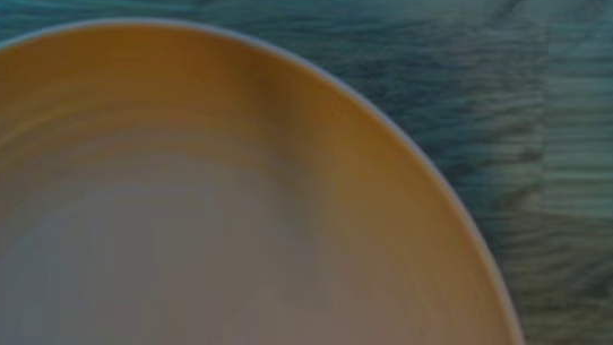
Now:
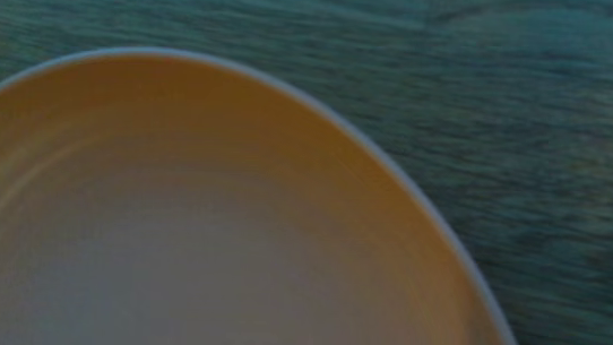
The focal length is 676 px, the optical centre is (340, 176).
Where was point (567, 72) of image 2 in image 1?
[305, 30]
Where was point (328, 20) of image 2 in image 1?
[111, 12]
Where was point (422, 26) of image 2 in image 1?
[190, 8]
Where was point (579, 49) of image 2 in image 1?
[310, 11]
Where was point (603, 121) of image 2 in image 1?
[336, 62]
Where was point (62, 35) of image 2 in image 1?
out of view
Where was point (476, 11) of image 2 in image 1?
out of view
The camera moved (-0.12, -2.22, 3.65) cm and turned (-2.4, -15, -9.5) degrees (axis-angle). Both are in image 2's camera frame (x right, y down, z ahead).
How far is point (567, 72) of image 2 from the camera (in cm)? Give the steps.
In image 1: (305, 30)
Lens distortion: small
Without the rotation = (305, 30) rotated by (2.4, 15, 9.5) degrees = (512, 7)
Disparity in y = 7 - 72 = -65 px
Pixels from centre = 7 - 176 = -169 px
Depth = (focal length * move down - pixels from centre * move ahead) / disparity = (676 * (-2.22) - (-169) * 3.65) / (-65) = (-1500.72 - (-616.85)) / (-65) = -883.87 / (-65) = 13.6 cm
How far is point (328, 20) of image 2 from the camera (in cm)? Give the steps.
In image 1: (111, 12)
Lens distortion: small
Without the rotation = (111, 12) rotated by (2.4, 15, 9.5) degrees = (325, -30)
Disparity in y = -30 - 20 = -50 px
Pixels from centre = -30 - 176 = -206 px
Depth = (focal length * move down - pixels from centre * move ahead) / disparity = (676 * (-2.22) - (-206) * 3.65) / (-50) = (-1500.72 - (-751.9)) / (-50) = -748.82 / (-50) = 15.0 cm
